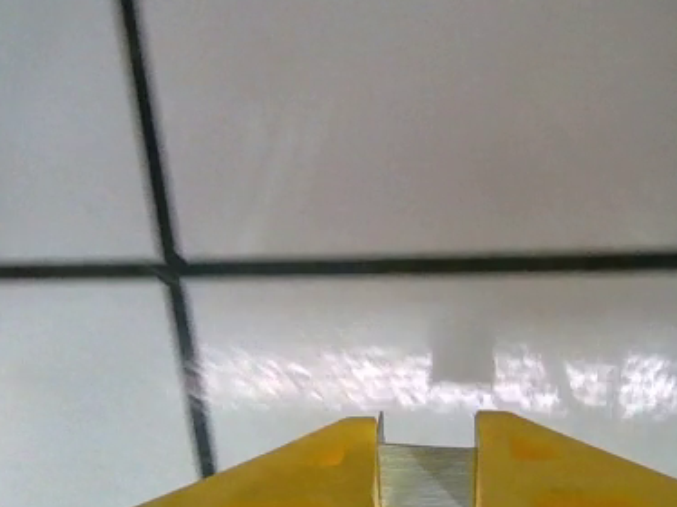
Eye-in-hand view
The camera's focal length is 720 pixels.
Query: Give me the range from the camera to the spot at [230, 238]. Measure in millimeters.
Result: 124 millimeters
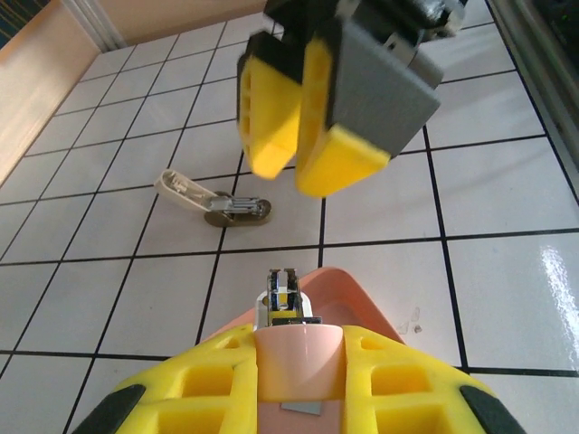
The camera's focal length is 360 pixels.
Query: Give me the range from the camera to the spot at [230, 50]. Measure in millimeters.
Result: 580 millimeters
